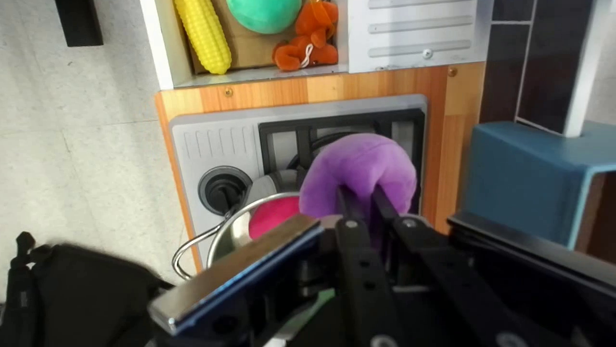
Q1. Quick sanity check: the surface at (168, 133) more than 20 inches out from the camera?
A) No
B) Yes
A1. A

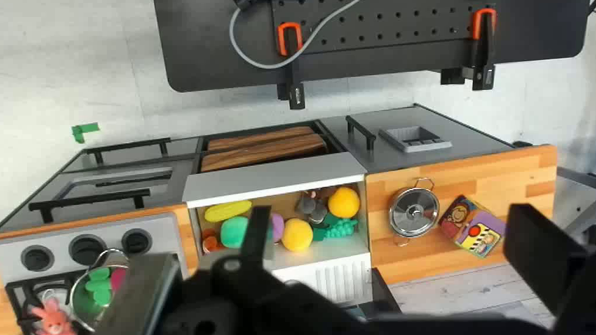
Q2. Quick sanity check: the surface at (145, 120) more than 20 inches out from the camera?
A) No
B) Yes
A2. B

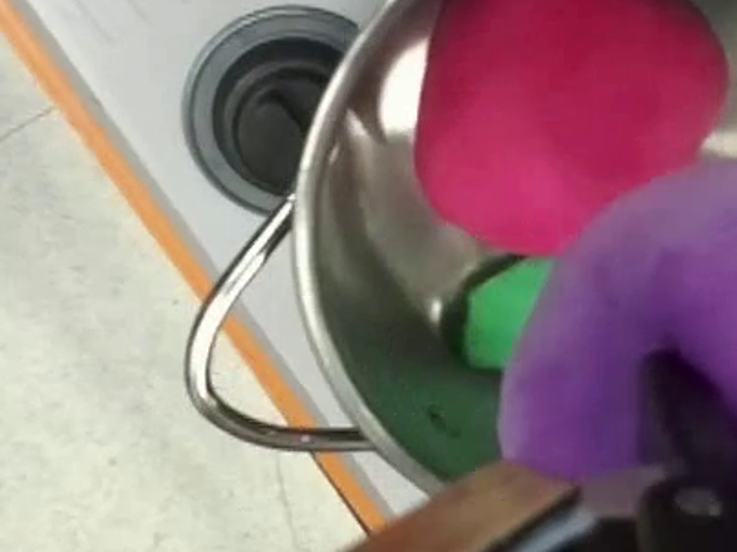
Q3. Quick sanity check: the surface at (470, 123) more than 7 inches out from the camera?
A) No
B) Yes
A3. B

